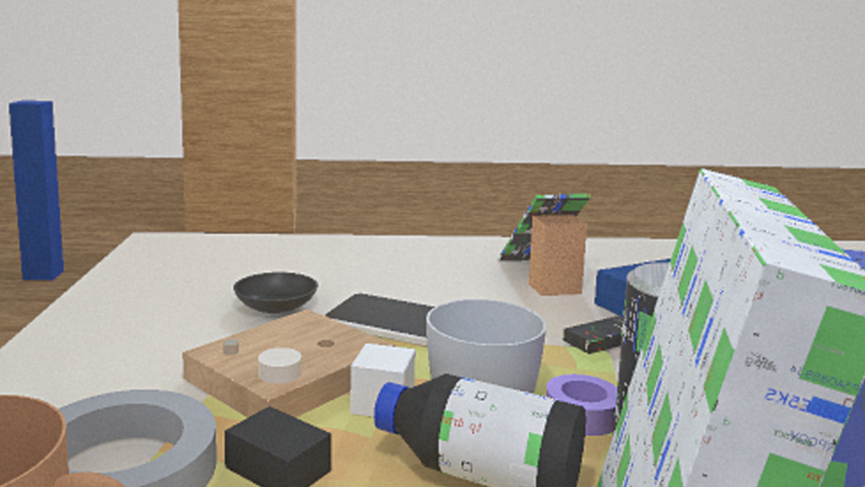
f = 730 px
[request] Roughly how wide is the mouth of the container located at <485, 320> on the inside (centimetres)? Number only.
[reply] 8.5
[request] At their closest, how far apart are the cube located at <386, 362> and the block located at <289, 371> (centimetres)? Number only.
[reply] 0.6
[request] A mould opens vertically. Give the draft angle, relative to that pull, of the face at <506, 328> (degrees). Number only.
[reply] 5
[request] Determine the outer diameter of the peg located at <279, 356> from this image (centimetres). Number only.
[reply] 3.1
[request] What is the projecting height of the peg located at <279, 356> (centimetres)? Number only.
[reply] 1.3
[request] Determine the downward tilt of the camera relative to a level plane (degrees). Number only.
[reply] 16
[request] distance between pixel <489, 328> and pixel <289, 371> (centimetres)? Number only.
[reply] 17.0
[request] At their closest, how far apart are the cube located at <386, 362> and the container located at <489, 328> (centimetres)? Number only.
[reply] 1.1
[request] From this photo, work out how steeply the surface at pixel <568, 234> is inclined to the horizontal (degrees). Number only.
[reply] 90
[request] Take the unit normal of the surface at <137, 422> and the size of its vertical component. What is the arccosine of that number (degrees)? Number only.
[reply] 90
